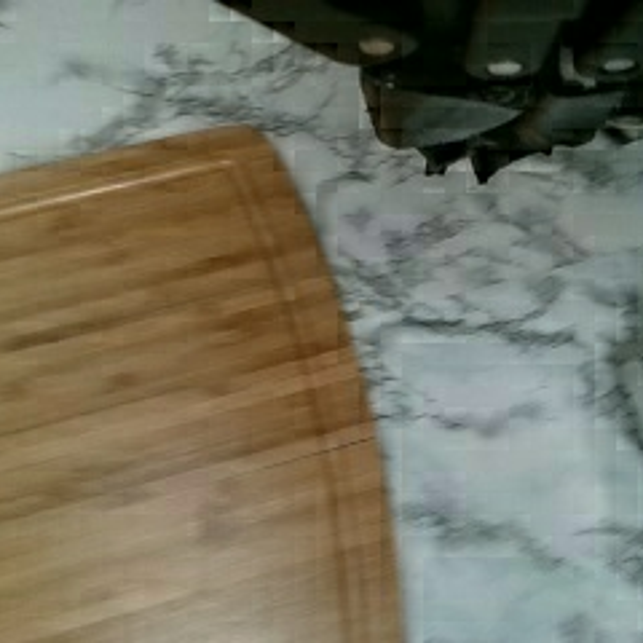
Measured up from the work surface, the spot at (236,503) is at 1.8 centimetres.
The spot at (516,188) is 0.0 centimetres above the work surface.
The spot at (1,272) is 1.9 centimetres above the work surface.
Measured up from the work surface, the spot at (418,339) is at 0.0 centimetres.
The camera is 40.0 centimetres above the work surface.
